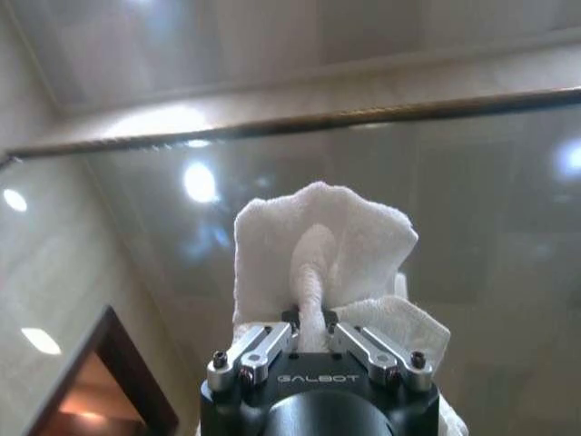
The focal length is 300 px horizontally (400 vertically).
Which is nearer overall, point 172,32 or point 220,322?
point 172,32

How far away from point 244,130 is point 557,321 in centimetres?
125.4

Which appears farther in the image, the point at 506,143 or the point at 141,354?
the point at 141,354

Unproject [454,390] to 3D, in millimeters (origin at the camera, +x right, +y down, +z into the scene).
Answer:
(750, 592, 1361)

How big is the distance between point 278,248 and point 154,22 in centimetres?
94.0

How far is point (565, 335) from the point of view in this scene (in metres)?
1.116

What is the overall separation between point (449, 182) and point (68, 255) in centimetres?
136.7

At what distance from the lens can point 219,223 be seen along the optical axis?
115.9 centimetres

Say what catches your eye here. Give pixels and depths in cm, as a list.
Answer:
- towel (320, 259): 18.7 cm

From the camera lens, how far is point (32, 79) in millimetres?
1018

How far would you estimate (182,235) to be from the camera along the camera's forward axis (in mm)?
1222

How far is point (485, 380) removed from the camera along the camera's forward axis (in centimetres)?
129.7

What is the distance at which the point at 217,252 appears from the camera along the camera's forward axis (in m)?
1.230

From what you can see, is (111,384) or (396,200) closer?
(396,200)

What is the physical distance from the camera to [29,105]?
39.73 inches

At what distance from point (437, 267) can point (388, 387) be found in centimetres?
108.3

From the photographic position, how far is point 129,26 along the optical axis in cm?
91.2

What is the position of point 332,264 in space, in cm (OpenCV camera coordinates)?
(2.5, 2.1, 18.8)
